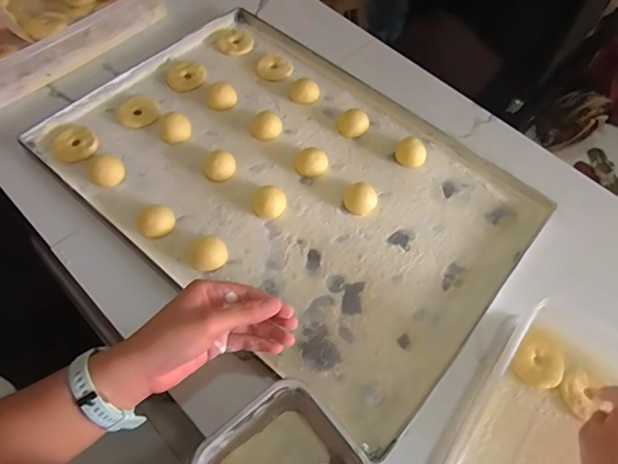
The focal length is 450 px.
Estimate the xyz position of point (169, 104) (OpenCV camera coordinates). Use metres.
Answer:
(-0.207, -0.190, 0.682)

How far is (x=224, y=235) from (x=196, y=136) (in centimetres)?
17.1

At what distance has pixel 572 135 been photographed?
61.48 inches

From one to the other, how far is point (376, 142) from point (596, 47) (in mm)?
1500

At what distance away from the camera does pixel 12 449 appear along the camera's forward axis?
12.67 inches

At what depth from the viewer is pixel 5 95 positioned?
2.151 ft

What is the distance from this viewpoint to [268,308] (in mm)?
369

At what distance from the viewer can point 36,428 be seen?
12.85 inches

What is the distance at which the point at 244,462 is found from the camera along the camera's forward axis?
433 millimetres

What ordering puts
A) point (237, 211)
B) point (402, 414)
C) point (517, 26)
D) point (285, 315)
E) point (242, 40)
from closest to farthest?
point (285, 315) < point (402, 414) < point (237, 211) < point (242, 40) < point (517, 26)

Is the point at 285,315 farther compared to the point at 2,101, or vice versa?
the point at 2,101

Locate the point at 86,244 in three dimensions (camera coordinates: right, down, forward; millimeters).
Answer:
(-271, 16, 566)

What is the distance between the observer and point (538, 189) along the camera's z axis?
594mm

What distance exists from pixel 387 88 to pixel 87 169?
1.457ft

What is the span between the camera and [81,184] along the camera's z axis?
1.976 ft

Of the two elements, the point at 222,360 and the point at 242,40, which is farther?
the point at 242,40

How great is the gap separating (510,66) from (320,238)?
106.3 centimetres

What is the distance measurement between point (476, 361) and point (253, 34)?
0.60 m

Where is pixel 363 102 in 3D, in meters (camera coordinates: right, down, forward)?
(0.084, -0.199, 0.682)

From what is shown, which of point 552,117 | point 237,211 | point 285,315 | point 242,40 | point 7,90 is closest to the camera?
point 285,315

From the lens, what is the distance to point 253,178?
61.5 cm

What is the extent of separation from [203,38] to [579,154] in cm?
149.7

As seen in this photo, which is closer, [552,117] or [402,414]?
[402,414]
